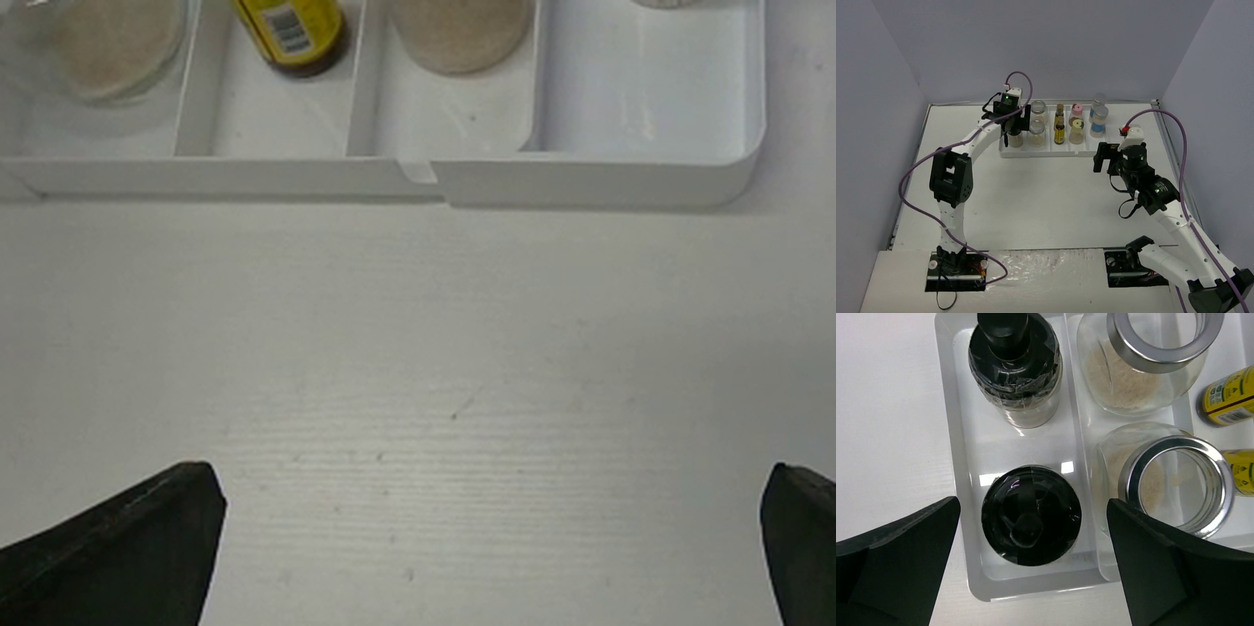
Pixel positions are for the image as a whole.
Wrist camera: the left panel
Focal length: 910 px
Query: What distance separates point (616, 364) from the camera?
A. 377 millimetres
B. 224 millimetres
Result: A
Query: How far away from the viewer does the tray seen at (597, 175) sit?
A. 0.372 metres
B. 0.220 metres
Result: A
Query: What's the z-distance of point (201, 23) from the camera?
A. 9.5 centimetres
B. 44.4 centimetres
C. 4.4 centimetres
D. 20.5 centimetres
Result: B
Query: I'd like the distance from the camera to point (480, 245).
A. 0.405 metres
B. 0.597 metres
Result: A
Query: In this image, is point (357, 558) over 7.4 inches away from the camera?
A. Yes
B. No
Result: A
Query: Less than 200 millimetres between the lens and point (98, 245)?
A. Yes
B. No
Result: B
